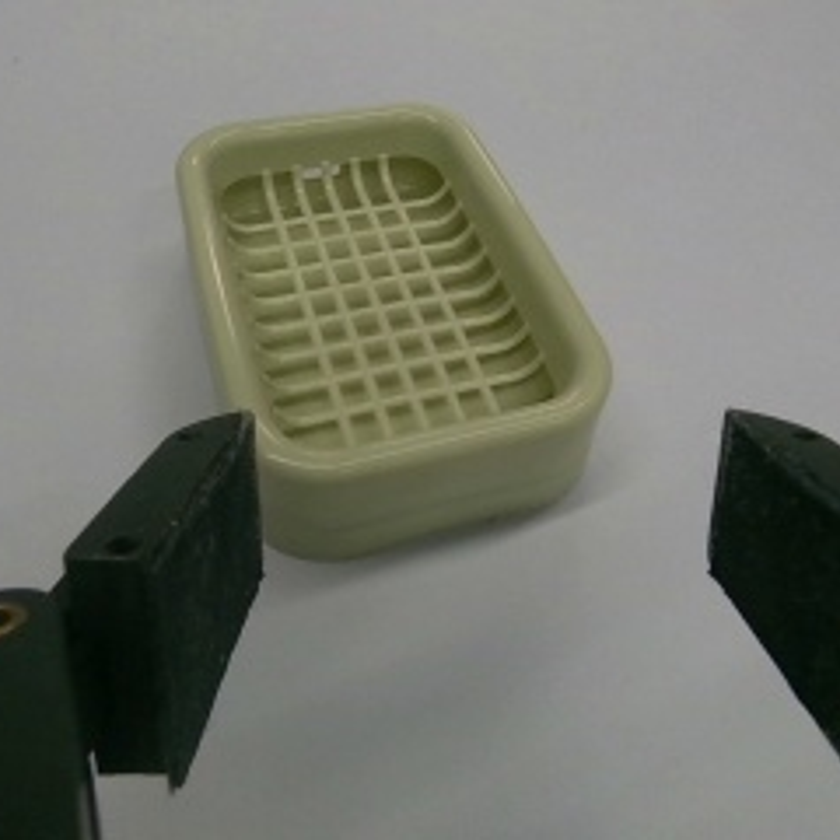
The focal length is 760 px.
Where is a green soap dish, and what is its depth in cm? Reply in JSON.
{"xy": [411, 358], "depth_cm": 19.2}
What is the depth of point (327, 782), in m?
0.14
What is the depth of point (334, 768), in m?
0.15
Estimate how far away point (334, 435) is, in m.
0.17
